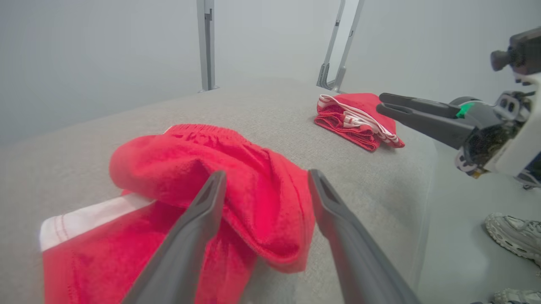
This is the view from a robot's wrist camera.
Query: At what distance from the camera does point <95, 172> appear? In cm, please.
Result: Around 22.2cm.
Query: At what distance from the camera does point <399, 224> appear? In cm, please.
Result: Around 24.6cm.
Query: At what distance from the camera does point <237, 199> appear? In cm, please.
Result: Around 12.1cm.
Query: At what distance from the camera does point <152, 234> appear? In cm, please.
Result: Around 16.0cm.
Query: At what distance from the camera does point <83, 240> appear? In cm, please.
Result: Around 14.5cm.
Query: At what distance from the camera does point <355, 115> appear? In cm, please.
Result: Around 36.9cm.
